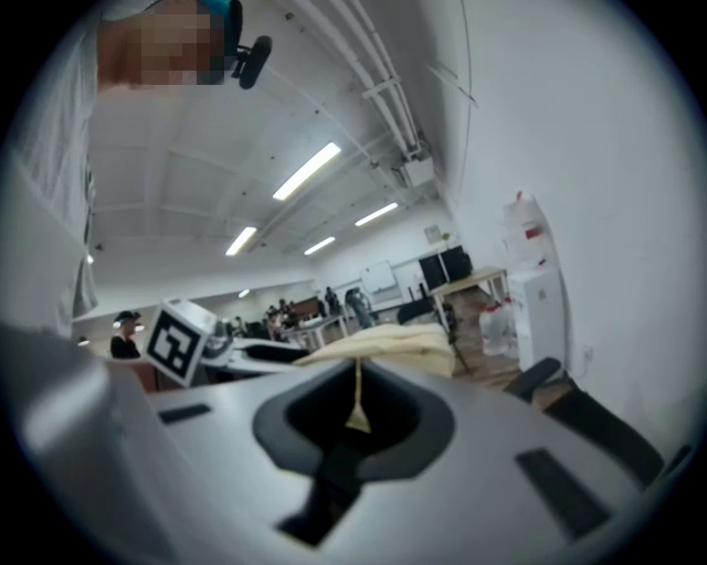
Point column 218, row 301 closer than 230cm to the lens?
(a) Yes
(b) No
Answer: b
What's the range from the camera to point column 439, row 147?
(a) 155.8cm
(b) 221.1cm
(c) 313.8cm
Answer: b
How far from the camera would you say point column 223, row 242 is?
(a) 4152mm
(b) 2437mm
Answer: a
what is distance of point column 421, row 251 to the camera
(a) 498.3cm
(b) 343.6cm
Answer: a
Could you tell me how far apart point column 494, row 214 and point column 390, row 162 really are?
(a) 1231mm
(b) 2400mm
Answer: b
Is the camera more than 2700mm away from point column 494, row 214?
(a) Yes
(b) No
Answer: b
